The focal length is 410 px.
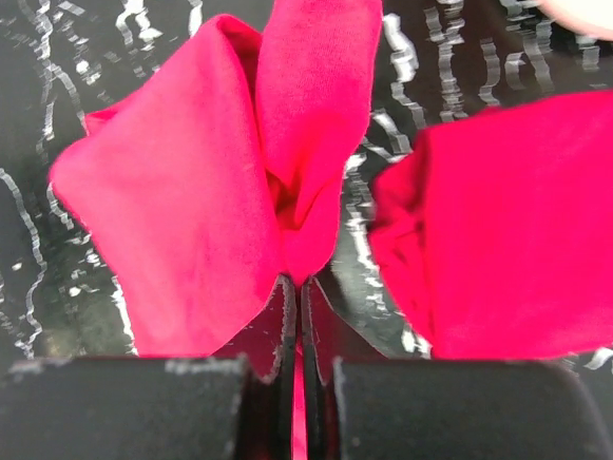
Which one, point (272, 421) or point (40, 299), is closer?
point (272, 421)

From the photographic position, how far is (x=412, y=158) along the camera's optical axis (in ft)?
1.014

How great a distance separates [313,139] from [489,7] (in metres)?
0.247

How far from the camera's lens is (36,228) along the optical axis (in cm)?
31.6

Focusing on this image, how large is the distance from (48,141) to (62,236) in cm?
7.4

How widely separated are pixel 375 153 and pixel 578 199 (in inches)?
5.84

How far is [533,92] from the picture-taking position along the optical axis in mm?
315

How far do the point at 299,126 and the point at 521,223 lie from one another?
0.206 metres

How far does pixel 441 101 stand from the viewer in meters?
0.315

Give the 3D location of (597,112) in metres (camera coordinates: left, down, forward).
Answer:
(-0.207, -0.084, 0.292)

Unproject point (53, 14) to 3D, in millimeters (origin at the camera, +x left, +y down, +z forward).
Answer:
(193, -165, 312)

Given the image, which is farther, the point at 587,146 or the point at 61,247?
the point at 61,247

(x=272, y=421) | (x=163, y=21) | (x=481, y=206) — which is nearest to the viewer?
(x=272, y=421)

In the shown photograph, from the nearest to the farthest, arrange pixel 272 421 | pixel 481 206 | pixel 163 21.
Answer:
pixel 272 421 < pixel 481 206 < pixel 163 21

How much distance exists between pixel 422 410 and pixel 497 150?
28.8cm

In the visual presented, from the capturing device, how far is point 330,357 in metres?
0.079

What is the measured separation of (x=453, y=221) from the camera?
0.938 ft

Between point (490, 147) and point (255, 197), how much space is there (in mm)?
195

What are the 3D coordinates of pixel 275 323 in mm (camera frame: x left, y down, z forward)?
(7, 23, 100)

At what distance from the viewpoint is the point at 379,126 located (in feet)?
1.033

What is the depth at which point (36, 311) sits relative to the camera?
1.042 ft

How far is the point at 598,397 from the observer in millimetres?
323
